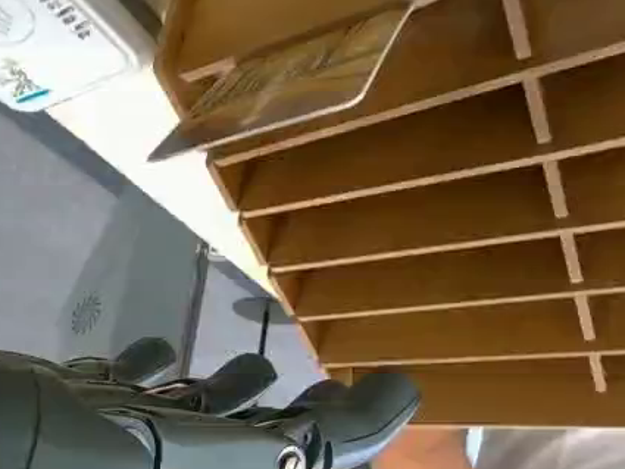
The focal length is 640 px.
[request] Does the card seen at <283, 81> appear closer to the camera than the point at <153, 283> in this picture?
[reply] Yes.
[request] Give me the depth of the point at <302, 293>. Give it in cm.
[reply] 26.2 centimetres.
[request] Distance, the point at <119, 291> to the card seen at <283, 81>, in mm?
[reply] 1245 millimetres.
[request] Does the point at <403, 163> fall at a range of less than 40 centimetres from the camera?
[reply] Yes.
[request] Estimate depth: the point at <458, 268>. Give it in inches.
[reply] 9.4 inches.
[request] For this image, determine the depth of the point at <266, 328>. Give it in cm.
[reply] 282.5 centimetres.
